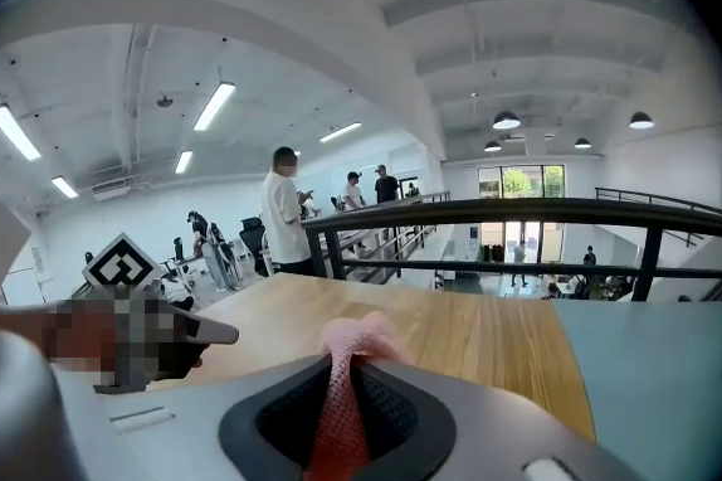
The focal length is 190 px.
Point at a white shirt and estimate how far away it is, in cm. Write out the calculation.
Location: (288, 246)
Edge pixels: (271, 171), (292, 262)
Span in pixels = sqrt((292 - 271)^2 + (262 - 171)^2) = 93 px
Physical span: about 70.7 cm
Depth = focal length * physical span / span in pixels = 190 * 70.7 / 93 = 144.4 cm
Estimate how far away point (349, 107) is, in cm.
437.3
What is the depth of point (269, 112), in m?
3.800
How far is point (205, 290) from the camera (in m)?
3.724
